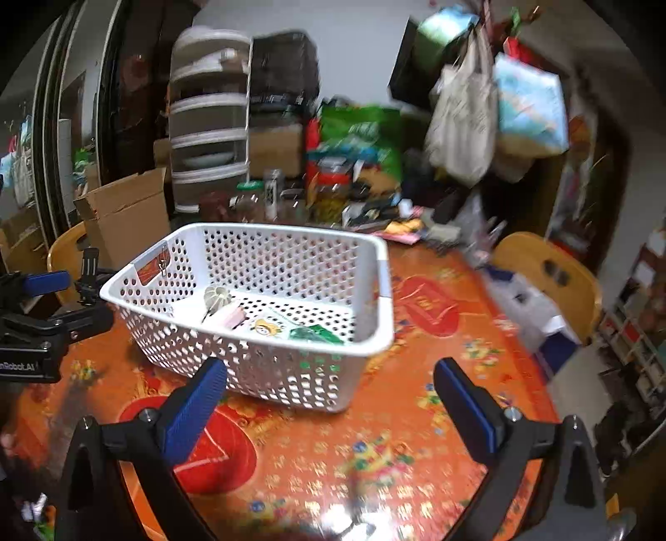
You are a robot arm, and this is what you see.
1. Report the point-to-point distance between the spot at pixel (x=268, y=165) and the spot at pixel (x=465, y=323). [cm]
~94.9 cm.
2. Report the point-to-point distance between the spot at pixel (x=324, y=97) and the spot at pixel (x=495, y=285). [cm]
~126.7 cm.
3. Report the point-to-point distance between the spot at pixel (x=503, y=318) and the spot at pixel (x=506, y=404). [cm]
~20.2 cm.
